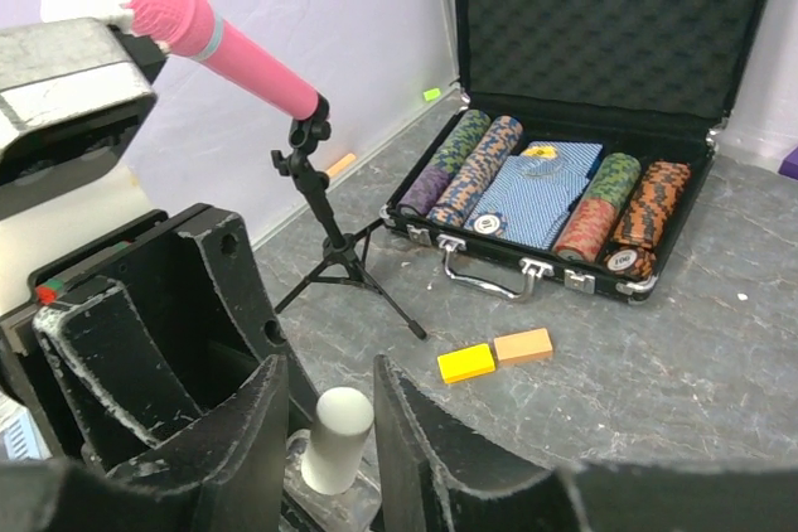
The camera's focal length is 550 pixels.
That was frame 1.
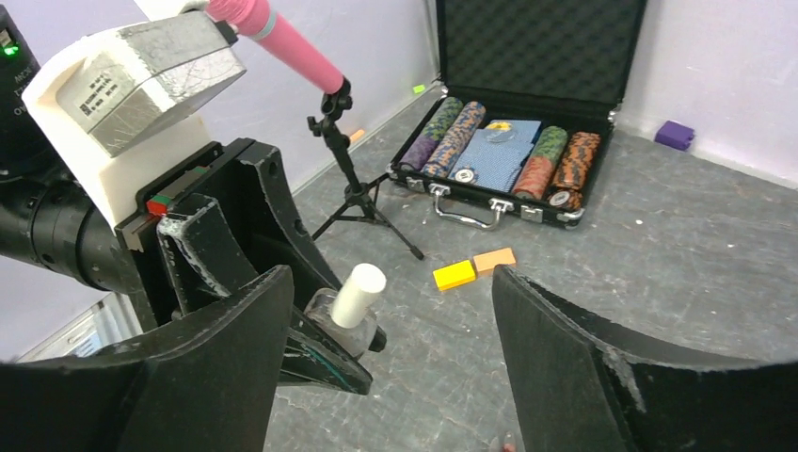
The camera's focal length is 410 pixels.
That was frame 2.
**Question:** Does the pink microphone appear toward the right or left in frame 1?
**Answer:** left

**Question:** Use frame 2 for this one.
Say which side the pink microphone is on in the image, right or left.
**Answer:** left

